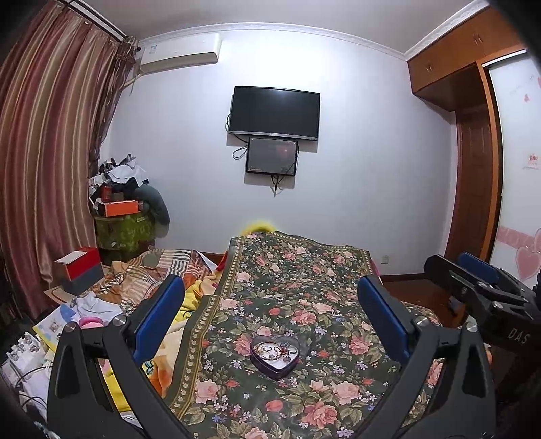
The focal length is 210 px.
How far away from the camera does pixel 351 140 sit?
1.653 metres

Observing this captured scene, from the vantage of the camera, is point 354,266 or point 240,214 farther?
point 240,214

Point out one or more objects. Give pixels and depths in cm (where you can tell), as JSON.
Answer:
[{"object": "wooden wardrobe", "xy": [473, 169]}, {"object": "purple heart-shaped tin", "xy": [275, 354], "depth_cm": 34.7}, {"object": "dark floral bedspread", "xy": [303, 287], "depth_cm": 70.0}]

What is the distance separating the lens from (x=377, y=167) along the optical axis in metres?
1.695

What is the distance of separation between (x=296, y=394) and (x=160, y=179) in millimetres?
1912

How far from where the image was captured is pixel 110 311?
536mm

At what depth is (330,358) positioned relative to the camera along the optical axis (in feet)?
1.191

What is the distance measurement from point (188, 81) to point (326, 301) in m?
2.053

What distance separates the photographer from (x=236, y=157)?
1.688 m

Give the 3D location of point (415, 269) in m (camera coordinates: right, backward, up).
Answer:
(1.642, -1.907, -0.594)

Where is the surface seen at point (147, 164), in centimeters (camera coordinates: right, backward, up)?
(-117.0, -167.0, 49.9)

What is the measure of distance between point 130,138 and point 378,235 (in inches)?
103.75

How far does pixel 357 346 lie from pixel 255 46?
225.6 cm

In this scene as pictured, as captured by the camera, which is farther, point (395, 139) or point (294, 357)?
point (395, 139)

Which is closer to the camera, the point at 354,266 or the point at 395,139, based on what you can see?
the point at 354,266

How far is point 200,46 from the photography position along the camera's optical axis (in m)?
1.345

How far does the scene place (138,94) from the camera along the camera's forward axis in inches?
60.51

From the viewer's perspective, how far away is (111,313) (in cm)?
52.8
